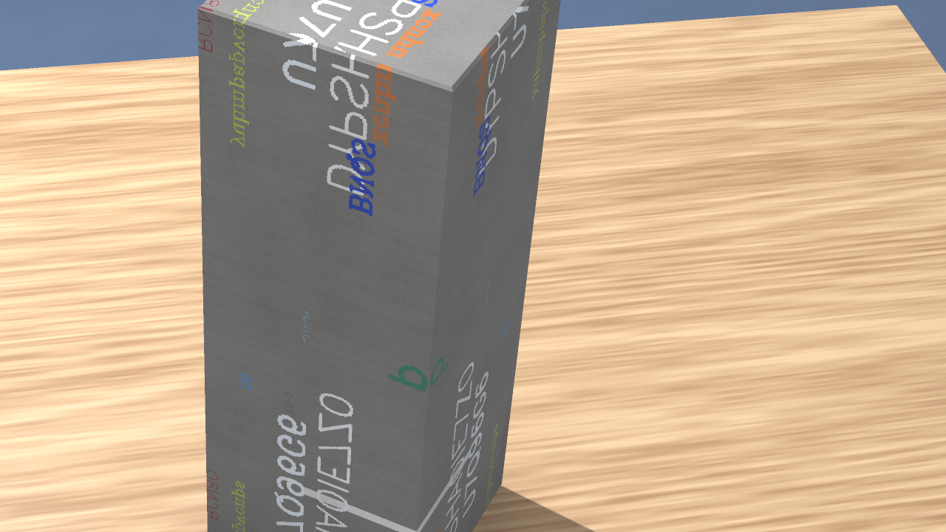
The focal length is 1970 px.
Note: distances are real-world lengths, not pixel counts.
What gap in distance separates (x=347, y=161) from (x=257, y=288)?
0.060m

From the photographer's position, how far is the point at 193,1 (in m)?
2.066

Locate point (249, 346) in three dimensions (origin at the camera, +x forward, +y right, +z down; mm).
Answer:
(560, -64, 23)

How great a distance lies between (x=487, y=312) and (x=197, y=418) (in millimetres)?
147

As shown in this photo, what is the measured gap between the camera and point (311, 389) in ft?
1.834

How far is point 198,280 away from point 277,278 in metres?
0.194

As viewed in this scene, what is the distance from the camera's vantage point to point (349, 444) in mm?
566

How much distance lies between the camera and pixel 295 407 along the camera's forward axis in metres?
0.567

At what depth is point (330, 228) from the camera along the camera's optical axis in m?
0.519

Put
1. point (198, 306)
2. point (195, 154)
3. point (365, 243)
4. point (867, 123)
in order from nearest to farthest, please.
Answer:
point (365, 243) < point (198, 306) < point (195, 154) < point (867, 123)

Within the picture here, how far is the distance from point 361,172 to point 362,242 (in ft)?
0.075

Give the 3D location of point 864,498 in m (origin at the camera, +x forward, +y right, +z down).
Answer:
(0.667, 0.133, 0.079)

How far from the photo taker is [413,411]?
1.793ft

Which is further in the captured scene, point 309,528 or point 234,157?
point 309,528

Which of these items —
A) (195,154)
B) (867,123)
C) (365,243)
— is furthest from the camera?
(867,123)

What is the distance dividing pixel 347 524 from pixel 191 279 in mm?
170

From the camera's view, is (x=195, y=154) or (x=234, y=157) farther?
(x=195, y=154)

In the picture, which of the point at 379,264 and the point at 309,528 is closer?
the point at 379,264

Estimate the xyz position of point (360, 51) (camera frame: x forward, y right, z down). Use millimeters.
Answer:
(483, -28, -53)

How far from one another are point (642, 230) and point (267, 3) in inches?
11.84

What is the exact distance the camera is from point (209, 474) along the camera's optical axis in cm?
60.2

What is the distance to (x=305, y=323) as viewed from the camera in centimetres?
54.4

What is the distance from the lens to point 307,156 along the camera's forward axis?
0.507m
